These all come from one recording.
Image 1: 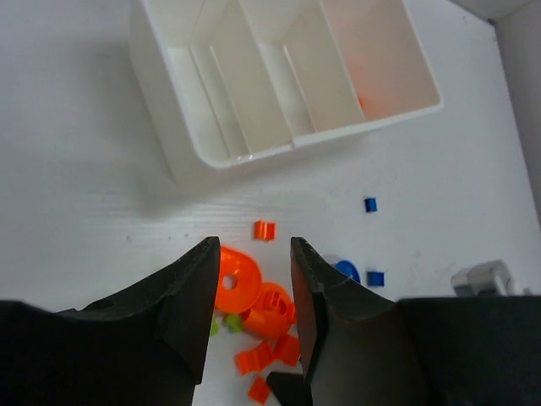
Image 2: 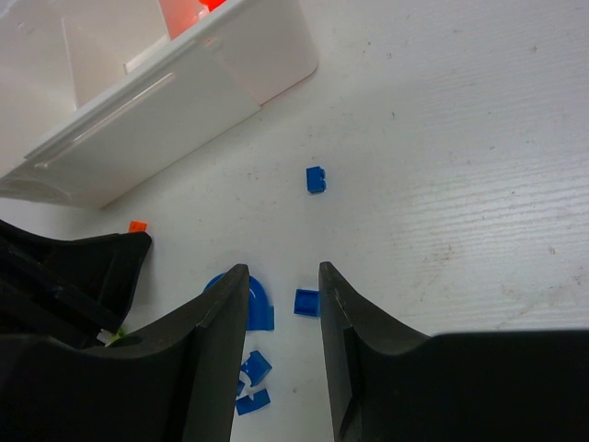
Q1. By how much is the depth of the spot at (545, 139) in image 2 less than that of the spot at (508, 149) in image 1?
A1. 38 centimeters

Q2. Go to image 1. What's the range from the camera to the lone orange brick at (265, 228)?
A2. roughly 30 centimeters

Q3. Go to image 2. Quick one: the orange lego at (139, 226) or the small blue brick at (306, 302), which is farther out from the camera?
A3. the orange lego

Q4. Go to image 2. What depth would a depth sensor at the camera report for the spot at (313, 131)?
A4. roughly 26 centimeters

